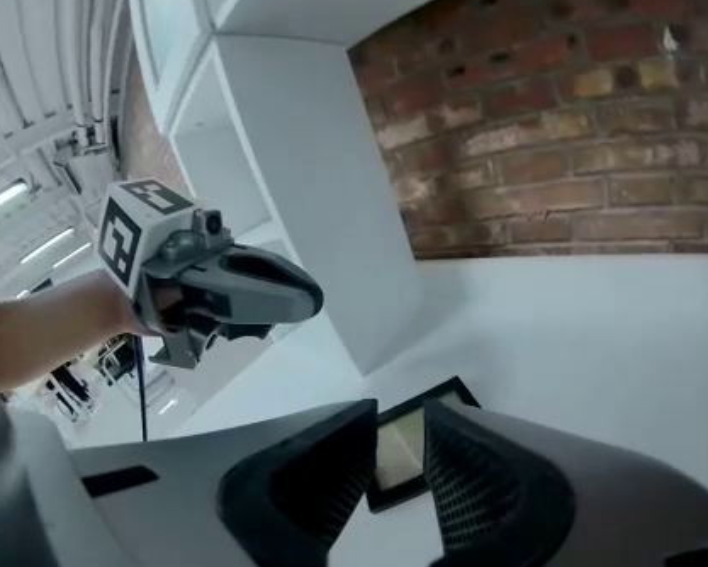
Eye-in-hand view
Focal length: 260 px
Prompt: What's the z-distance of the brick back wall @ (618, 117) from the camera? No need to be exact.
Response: 0.21 m

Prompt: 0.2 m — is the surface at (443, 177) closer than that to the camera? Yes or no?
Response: no

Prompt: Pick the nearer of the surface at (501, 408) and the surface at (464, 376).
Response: the surface at (501, 408)

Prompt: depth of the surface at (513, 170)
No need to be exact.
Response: 0.36 m

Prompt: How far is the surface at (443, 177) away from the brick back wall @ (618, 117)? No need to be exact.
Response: 0.32 m

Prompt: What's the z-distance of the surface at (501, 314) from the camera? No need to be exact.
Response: 0.38 m

